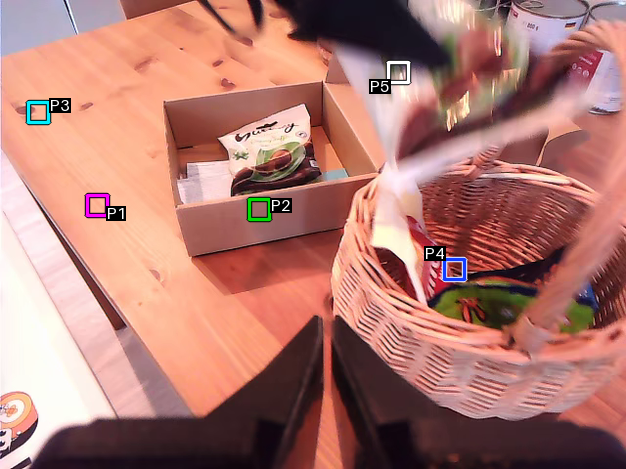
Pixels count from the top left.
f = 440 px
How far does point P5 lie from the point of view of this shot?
Approximately 23.8 cm.
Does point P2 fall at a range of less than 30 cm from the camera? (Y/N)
N.
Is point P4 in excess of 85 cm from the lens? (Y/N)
N.
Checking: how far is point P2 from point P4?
Approximately 19.6 cm.
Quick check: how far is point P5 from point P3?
Approximately 60.5 cm.
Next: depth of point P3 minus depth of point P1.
Approximately 13.4 cm.
